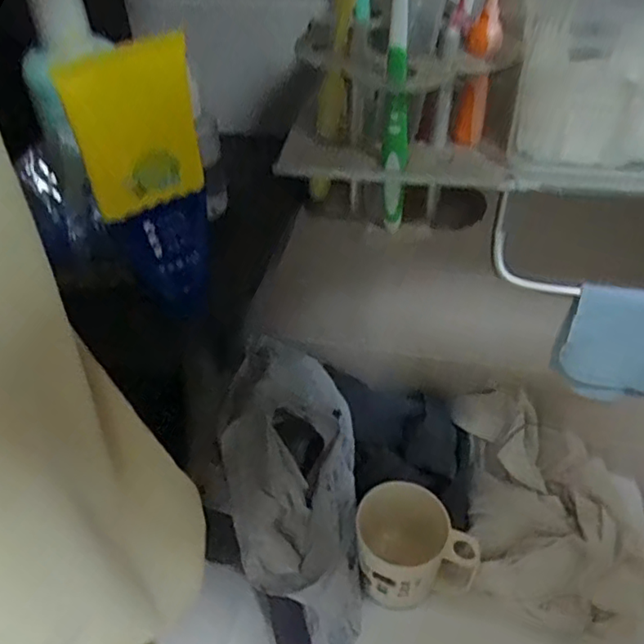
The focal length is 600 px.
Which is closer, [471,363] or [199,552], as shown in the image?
[199,552]

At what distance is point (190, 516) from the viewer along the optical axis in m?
0.425

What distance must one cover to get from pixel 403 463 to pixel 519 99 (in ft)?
1.219

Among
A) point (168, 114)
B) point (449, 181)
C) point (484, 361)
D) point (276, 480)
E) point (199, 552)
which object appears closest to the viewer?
point (168, 114)

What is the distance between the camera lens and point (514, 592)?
543mm

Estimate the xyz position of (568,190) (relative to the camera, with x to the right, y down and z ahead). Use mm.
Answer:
(127, -67, 316)

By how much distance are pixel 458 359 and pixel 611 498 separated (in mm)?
197

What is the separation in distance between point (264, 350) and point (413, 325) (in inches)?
5.39

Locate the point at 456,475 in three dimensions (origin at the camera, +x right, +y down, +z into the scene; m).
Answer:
(0.129, 0.147, 0.576)

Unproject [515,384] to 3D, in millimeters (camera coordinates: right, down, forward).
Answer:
(181, 59, 567)

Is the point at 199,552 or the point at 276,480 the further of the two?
the point at 276,480

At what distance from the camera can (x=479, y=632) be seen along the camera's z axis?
55.7cm

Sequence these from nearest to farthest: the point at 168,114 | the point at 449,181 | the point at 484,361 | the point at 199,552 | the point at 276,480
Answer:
the point at 168,114 < the point at 449,181 < the point at 199,552 < the point at 276,480 < the point at 484,361

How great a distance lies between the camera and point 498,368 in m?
0.560

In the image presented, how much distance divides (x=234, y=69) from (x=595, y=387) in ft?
1.042

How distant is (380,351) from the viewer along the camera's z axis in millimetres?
583

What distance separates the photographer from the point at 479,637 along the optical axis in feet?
1.827

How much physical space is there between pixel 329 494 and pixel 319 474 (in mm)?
20

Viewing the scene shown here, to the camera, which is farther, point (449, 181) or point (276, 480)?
point (276, 480)

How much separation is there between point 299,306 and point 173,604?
0.277 m

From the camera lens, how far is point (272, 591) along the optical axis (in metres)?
0.502

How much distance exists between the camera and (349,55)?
32.0 centimetres

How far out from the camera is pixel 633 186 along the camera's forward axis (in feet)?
1.023
